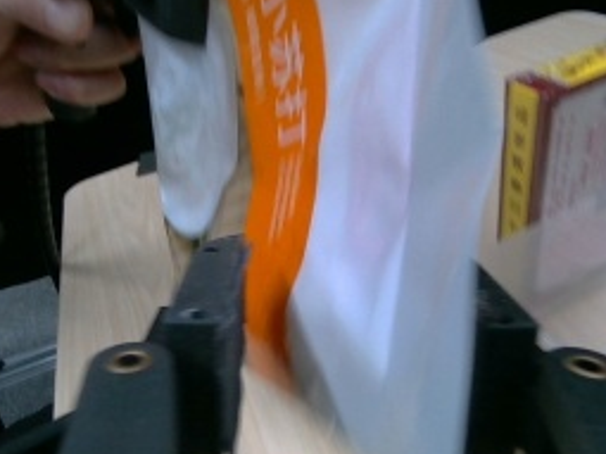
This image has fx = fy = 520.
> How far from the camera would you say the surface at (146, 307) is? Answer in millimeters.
338 millimeters
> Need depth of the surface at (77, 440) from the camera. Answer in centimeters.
6 centimeters
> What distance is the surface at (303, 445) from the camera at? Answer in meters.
0.24 meters
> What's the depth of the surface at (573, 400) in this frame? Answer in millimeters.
62 millimeters
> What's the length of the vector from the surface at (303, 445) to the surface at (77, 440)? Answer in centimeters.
20 centimeters
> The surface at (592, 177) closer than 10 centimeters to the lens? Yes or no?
no
